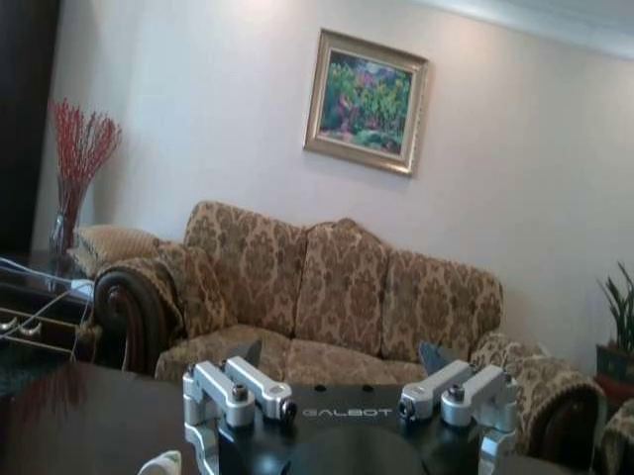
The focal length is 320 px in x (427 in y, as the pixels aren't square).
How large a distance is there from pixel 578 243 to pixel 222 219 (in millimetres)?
2681

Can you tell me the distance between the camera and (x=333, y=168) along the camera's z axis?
2435 mm

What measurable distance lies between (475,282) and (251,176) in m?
1.663

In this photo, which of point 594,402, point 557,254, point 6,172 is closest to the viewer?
point 594,402

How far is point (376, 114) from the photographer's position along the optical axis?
243.1 centimetres

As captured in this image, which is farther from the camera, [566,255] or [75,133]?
[566,255]

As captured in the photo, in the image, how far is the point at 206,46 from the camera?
2.367m

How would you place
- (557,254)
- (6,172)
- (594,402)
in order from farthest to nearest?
(557,254) → (6,172) → (594,402)

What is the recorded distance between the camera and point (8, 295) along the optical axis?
1471mm

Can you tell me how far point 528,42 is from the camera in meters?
2.490

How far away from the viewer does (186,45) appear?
2.360 meters

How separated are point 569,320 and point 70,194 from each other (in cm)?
367.7

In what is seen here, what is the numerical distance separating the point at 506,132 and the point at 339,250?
1.526 meters

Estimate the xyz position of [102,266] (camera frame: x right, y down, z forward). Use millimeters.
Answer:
(-1170, 95, 1721)

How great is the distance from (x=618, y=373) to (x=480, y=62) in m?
1.922

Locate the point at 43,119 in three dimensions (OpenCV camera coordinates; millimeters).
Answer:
(-1967, -661, 2272)

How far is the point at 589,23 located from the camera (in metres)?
2.539

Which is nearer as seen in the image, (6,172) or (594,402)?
(594,402)

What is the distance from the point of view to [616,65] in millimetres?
2522

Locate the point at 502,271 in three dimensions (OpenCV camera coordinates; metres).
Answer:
(1.405, 0.164, 2.463)

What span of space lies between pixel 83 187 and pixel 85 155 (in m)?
0.165

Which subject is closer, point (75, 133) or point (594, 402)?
point (594, 402)

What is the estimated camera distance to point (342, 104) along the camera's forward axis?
2.416 metres
